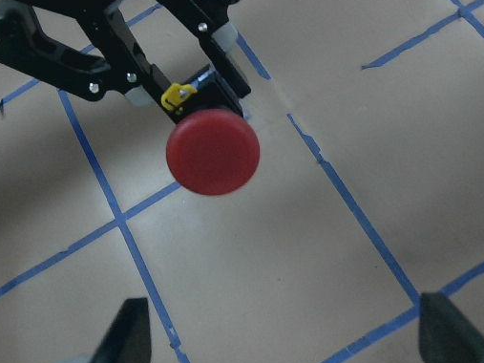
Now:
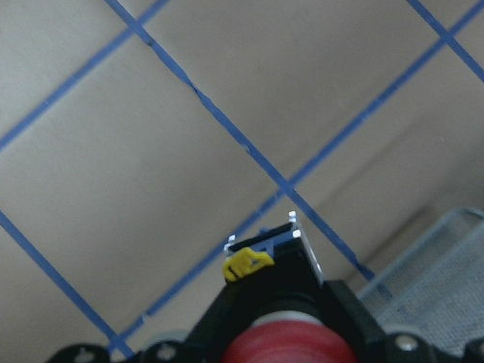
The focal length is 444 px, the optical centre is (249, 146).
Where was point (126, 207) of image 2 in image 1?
out of view
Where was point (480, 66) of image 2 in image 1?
out of view
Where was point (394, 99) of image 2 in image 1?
out of view
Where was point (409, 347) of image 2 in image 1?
on the gripper
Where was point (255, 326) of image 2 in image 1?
on the gripper
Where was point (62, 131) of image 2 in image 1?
out of view
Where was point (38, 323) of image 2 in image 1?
out of view
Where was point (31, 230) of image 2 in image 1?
out of view
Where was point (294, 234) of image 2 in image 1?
moved
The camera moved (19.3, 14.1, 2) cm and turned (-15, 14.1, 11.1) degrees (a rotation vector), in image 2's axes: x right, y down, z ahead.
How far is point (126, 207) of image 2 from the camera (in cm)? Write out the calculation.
In image 1: out of view, so can't triangulate
Depth by eye ~ 46.6 cm
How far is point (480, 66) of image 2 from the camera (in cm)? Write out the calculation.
In image 1: out of view, so can't triangulate
Depth by eye ~ 47.8 cm
